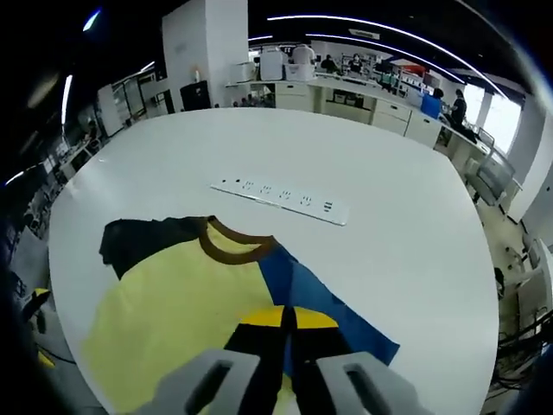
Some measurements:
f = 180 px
Input: Tell me the distance from the viewpoint to the brown ribbed collar located at (233, 241).
A: 161 millimeters
B: 279 millimeters
Output: B
Input: How far away from the viewer does the white power strip located at (283, 195) sit?
A: 124 millimeters
B: 357 millimeters
C: 177 millimeters
D: 251 millimeters
Output: B
Input: From this vantage point, how far off is the spot at pixel (265, 255)?
A: 174 millimeters
B: 264 millimeters
Output: B
Input: Could you estimate how far the spot at pixel (302, 119) is from the camera?
A: 451 millimeters
B: 659 millimeters
Output: B
Input: Which sits closer to the camera, the spot at pixel (410, 100) or the spot at pixel (359, 286), in this frame?
A: the spot at pixel (410, 100)
B: the spot at pixel (359, 286)
Output: B
Input: What's the extra depth of the spot at pixel (367, 116) beyond the spot at pixel (293, 171)?
A: 2783 millimeters
B: 3934 millimeters
Output: A
Input: camera to the spot at pixel (356, 315) distance pls
A: 321 millimeters
B: 203 millimeters
C: 802 millimeters
D: 507 millimeters
Output: B
